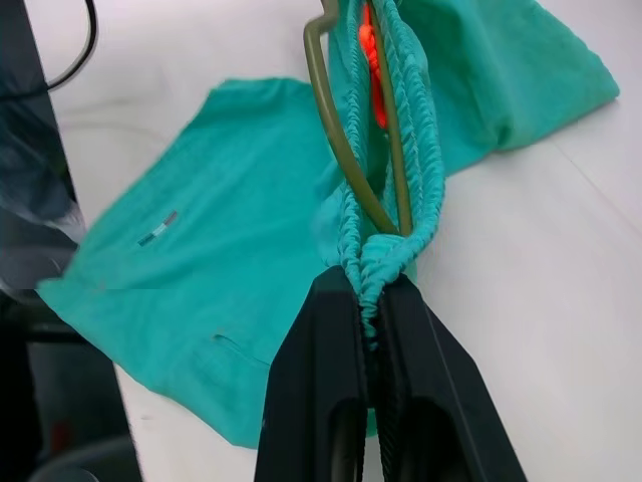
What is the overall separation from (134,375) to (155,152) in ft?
0.508

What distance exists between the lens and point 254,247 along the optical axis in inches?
10.11

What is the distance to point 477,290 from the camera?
0.849 feet

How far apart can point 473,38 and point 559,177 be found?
0.400 feet

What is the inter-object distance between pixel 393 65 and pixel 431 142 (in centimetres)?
3.8

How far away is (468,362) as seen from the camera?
0.065 metres

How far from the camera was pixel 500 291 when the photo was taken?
10.23 inches

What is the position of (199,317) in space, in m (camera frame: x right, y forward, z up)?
(-0.070, 0.235, -0.046)

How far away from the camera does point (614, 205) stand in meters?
0.294

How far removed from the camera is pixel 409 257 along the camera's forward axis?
8.0 centimetres

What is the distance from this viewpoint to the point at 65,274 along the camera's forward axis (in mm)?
245

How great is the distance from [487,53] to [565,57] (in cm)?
9.4

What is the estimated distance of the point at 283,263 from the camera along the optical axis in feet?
0.839

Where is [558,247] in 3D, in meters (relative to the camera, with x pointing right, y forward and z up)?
(0.169, 0.276, -0.005)

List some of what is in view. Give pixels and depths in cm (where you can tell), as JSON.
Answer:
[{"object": "orange tag", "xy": [369, 45], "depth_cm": 13.6}, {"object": "olive wire hanger", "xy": [335, 142]}, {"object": "bunched elastic", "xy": [369, 291], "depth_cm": 7.6}]

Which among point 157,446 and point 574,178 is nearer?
point 157,446
